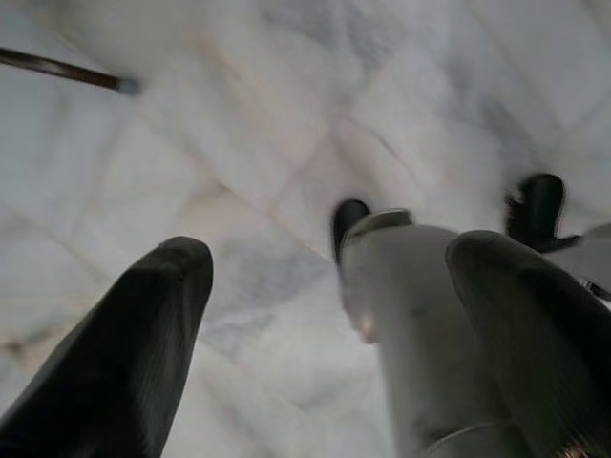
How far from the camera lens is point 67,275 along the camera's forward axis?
0.652 metres

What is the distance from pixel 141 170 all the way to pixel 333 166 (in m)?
0.305

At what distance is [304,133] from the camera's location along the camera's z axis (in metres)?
0.587

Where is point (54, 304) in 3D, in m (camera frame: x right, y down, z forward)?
(-0.448, 0.135, 0.665)

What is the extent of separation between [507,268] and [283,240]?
1.782 ft

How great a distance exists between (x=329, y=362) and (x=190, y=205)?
347 mm

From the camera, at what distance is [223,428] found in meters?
0.680

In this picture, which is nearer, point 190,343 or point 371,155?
point 190,343

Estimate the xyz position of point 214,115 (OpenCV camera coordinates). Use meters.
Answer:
(-0.149, -0.171, 0.589)

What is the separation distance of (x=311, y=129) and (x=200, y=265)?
1.712ft

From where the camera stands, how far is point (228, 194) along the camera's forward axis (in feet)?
1.996

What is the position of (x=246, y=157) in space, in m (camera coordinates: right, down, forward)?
(-0.100, -0.108, 0.598)

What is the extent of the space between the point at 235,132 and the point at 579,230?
0.547 m

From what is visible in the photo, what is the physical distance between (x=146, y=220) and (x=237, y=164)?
0.179 metres

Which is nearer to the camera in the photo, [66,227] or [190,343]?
[190,343]

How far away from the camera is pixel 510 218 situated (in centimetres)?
58.5

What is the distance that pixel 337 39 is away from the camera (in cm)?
56.4

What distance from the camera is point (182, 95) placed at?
0.586 meters

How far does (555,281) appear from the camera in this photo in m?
0.071

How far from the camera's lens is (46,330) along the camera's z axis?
676 millimetres
